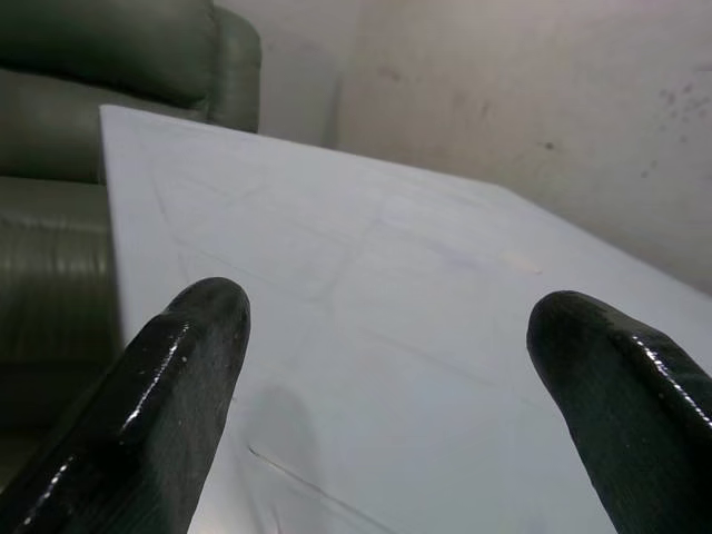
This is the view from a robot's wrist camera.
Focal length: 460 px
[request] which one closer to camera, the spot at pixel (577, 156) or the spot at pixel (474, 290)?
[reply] the spot at pixel (474, 290)
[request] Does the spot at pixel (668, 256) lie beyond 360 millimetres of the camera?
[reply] yep
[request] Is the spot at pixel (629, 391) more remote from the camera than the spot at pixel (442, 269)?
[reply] nope
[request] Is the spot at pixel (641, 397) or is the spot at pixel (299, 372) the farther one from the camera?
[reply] the spot at pixel (299, 372)
